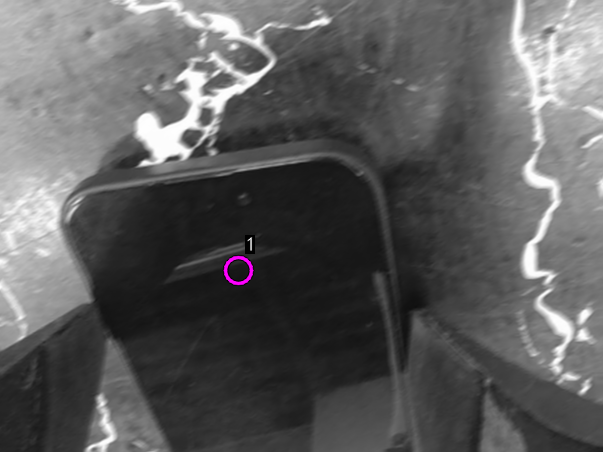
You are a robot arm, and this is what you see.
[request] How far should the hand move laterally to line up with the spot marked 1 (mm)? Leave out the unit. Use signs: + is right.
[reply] -3
